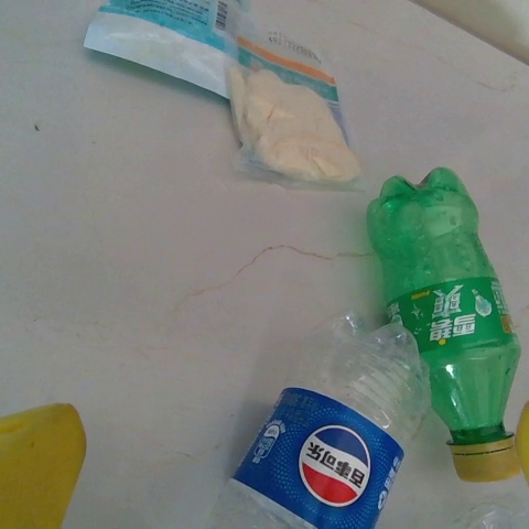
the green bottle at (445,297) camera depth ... 8.2 inches
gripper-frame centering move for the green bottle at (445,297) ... right: 2.8 inches, down: 1.3 inches
